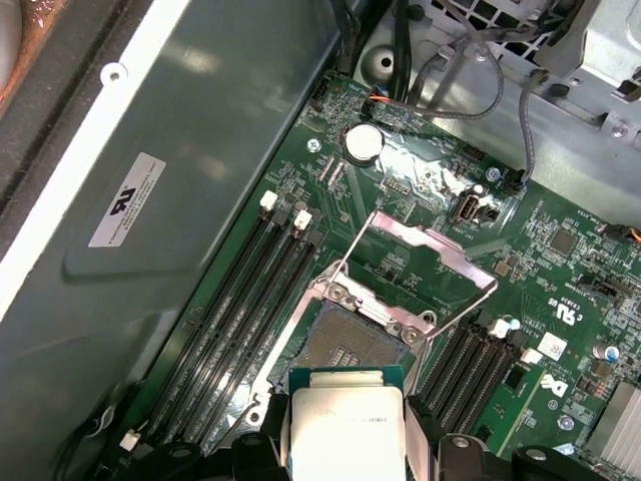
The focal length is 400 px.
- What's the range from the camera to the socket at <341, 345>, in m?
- The depth is 0.22 m.
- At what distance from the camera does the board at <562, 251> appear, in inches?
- About 9 in.
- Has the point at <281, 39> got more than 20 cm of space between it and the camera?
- No.
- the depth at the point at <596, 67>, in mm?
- Looks like 139 mm.
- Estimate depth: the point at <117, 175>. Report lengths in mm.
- It's about 102 mm away.
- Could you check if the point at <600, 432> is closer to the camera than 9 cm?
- No.
